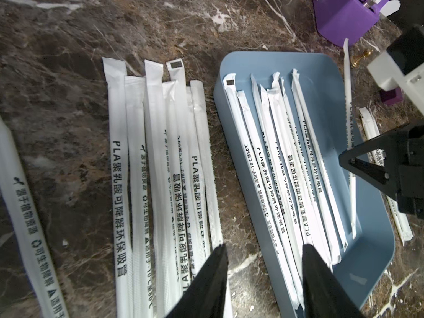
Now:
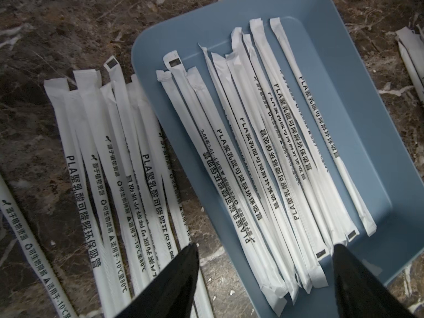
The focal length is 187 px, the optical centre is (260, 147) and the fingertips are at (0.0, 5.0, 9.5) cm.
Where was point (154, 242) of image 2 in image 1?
[192, 247]
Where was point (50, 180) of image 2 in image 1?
[81, 164]
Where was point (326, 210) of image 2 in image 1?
[328, 229]
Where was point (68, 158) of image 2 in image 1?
[114, 143]
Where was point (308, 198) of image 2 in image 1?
[317, 218]
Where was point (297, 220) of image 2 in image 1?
[308, 236]
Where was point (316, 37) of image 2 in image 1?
[323, 97]
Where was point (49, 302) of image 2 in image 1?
out of view
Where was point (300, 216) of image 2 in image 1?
[311, 232]
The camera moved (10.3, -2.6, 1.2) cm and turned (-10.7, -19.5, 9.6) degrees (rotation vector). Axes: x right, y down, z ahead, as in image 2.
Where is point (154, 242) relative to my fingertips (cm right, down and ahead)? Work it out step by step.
In image 1: (192, 247)
Lens distortion: small
Without the rotation = (192, 247) rotated by (10.7, 19.5, -9.6) degrees = (273, 206)
Shift in x = 273 − 154 = 119 px
Pixels from centre = 273 − 260 = 13 px
Depth = (focal length × move right − pixels from centre × move ahead) ÷ shift = (187 × 10.3 − 13 × 1.2) ÷ 119 = (1926.1 − 15.6) ÷ 119 = 1910.5 ÷ 119 = 16.1 cm
Right of the camera ≈ -9.2 cm
Down from the camera ≈ 7.7 cm
From the fingertips = (right, down, depth) − fingertips = (-9.2, 7.7, 16.1) − (0.0, 5.0, 9.5) = (-9.2, 2.7, 6.6) cm
Between the fingers? no
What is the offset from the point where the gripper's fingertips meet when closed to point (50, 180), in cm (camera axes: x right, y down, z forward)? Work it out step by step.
In image 1: (81, 164)
Lens distortion: small
Without the rotation = (81, 164) rotated by (10.7, 19.5, -9.6) degrees = (178, 148)
Shift in x = 178 − 50 = 128 px
Pixels from centre = 178 − 260 = -82 px
Depth = (focal length × move right − pixels from centre × move ahead) ÷ shift = (187 × 10.3 − (-82) × 1.2) ÷ 128 = (1926.1 − (-98.4)) ÷ 128 = 2024.5 ÷ 128 = 15.8 cm
Right of the camera ≈ -17.9 cm
Down from the camera ≈ 2.7 cm
From the fingertips = (right, down, depth) − fingertips = (-17.9, 2.7, 15.8) − (0.0, 5.0, 9.5) = (-17.9, -2.3, 6.3) cm
Between the fingers? no
